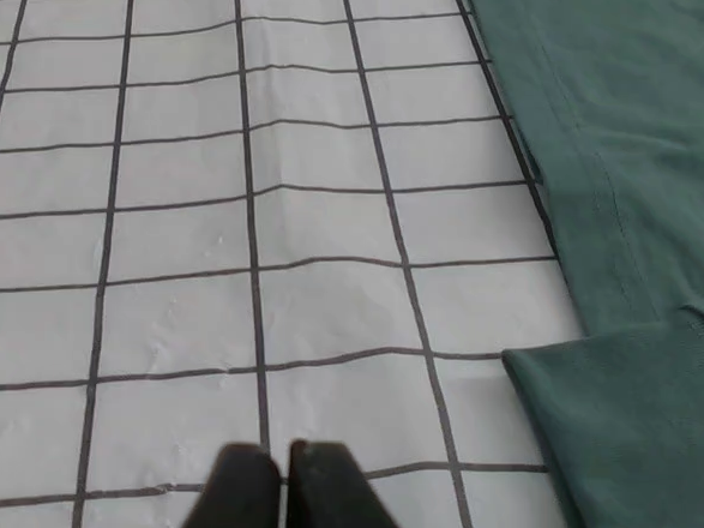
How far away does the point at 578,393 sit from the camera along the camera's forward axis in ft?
0.971

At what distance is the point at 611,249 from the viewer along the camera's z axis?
34.5 cm

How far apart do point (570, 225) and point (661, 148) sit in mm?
57

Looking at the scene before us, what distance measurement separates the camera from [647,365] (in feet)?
1.002

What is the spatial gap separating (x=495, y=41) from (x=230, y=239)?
156 millimetres

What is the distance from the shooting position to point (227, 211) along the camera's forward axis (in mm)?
359

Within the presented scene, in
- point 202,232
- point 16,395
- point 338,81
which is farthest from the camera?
point 338,81

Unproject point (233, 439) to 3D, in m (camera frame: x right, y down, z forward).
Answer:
(-0.031, 0.047, 0.286)

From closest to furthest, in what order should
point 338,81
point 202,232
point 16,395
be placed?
point 16,395 → point 202,232 → point 338,81

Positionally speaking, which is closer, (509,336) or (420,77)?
(509,336)

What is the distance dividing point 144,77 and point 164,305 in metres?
0.136

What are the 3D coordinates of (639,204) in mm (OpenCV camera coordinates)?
(93, -19, 363)

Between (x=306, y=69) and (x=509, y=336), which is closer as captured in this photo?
(x=509, y=336)

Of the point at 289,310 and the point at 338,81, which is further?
the point at 338,81

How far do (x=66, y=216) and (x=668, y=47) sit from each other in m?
0.241

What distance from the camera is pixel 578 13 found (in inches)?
17.90

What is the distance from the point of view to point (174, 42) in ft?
1.467

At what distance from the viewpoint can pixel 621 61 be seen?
0.427 meters

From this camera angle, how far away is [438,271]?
33.7 centimetres

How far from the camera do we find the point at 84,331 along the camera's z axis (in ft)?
1.038

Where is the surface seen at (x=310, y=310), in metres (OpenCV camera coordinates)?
(-0.013, 0.014, 0.322)

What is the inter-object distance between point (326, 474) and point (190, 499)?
6.83 inches

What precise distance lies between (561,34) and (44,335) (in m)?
0.245
